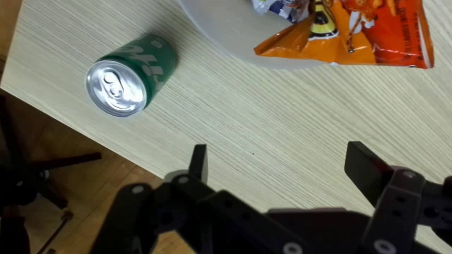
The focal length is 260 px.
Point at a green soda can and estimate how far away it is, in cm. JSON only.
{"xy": [155, 64], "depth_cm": 24.6}
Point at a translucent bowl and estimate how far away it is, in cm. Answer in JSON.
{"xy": [226, 38], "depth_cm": 22.9}
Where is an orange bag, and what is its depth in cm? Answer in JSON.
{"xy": [395, 35], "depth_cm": 17.0}
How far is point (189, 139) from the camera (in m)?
0.375
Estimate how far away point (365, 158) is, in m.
0.136
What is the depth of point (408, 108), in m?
0.324
